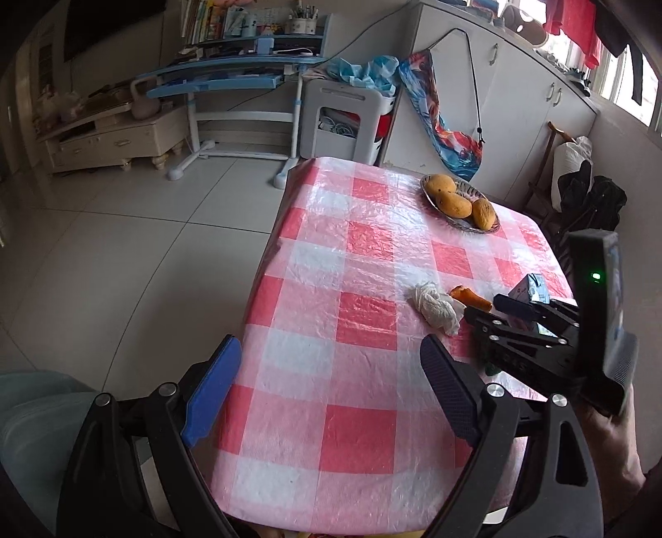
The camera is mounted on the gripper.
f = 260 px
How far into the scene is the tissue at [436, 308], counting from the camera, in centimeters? 23.5 centimeters
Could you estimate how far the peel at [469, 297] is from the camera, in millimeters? 246 millimeters
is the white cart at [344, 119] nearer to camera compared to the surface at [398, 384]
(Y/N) N
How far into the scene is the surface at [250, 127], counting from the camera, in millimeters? 1289 millimeters
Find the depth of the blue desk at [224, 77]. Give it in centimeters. 67.3 centimeters
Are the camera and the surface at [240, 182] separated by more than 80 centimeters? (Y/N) Y
